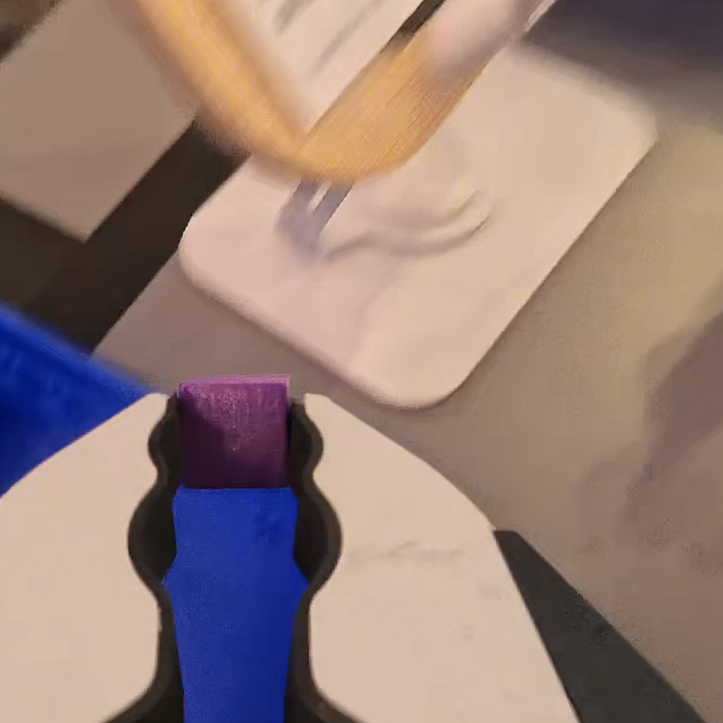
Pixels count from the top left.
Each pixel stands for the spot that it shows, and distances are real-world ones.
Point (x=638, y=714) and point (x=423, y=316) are 295 millimetres apart.
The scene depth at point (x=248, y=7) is 164 millimetres.
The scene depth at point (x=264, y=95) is 168 millimetres.
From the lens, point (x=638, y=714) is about 71 millimetres away.
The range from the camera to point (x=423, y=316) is 361 millimetres.
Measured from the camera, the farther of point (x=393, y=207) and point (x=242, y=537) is point (x=393, y=207).
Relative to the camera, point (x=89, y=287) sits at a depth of 358 millimetres.
